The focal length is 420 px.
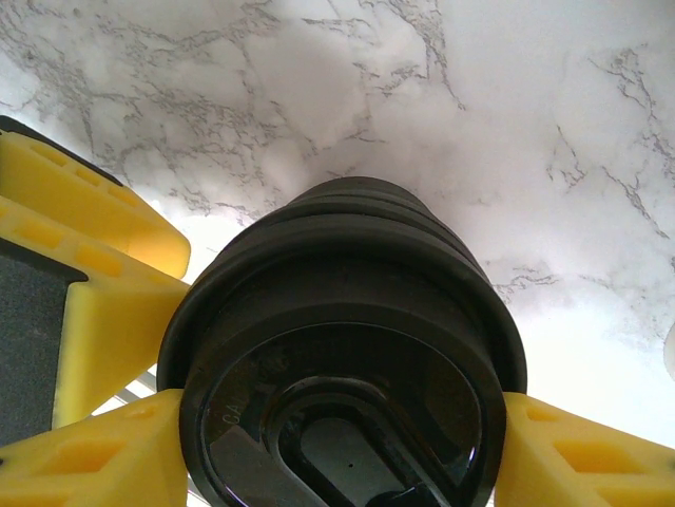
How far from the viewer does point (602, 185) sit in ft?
0.614

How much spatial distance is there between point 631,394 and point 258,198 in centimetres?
21.6

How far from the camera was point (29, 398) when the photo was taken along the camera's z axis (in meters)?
0.082

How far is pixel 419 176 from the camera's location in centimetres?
19.3

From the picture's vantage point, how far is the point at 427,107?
18.4 cm

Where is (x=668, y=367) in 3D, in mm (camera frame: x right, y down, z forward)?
(166, 55, 206)

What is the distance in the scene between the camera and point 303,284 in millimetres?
81

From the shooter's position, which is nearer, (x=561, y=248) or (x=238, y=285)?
(x=238, y=285)

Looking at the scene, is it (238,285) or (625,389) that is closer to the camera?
(238,285)

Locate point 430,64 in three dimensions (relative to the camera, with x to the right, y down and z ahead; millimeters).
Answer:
(41, -83, 179)

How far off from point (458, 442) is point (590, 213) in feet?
0.497

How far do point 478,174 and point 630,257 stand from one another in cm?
8.3

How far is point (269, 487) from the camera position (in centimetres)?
9.0

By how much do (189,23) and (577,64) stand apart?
0.169 meters

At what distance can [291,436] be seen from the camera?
8.5 cm

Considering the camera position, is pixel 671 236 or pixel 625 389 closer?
pixel 671 236

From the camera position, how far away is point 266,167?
0.197 meters

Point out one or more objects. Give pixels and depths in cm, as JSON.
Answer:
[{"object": "top lid", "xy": [343, 423], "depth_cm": 8.2}]
